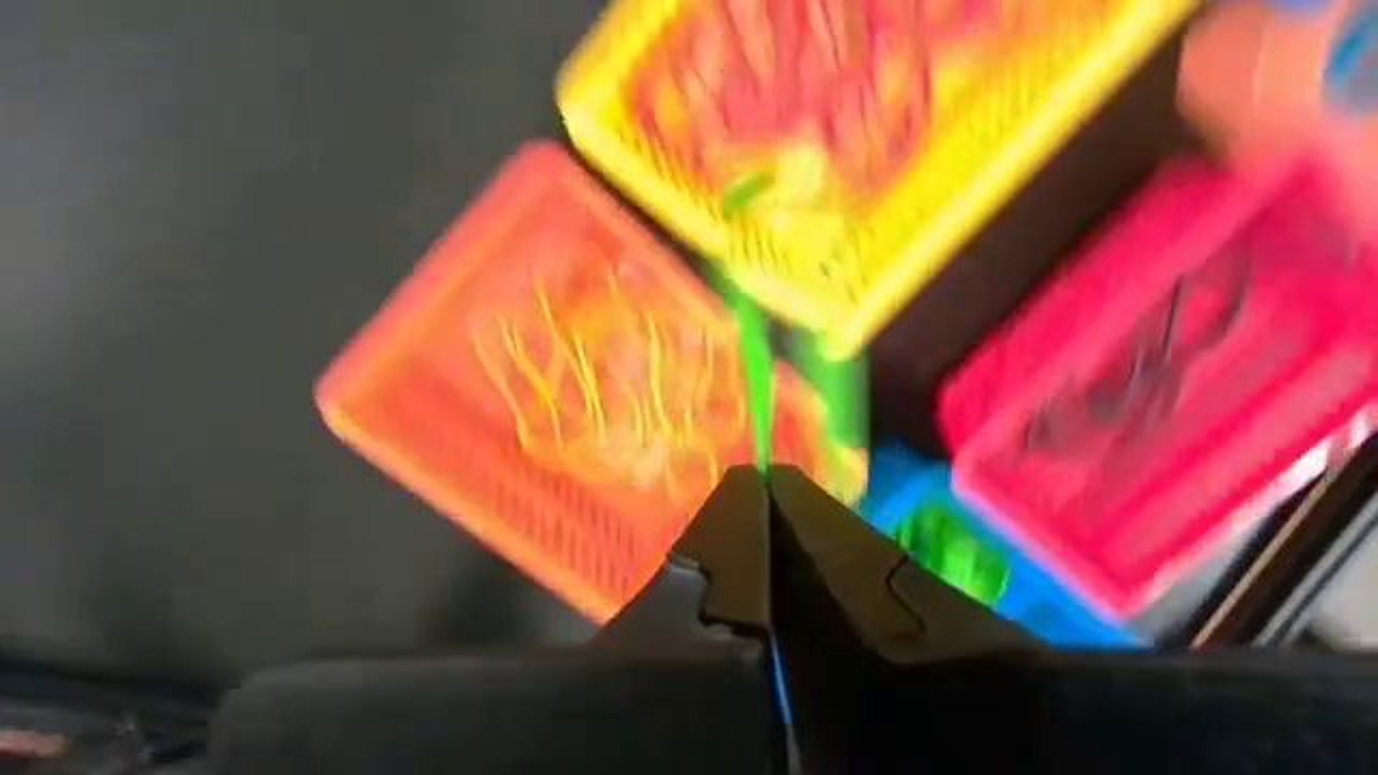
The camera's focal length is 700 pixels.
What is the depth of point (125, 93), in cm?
22.9
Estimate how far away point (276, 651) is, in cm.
31.9
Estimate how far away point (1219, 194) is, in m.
0.230
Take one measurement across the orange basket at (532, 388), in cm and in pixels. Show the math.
Real size ~ 11.7 cm
Edge pixels: (451, 516), (674, 260)
Apparent size = sqrt((674 - 451)**2 + (516 - 260)**2) = 340 px
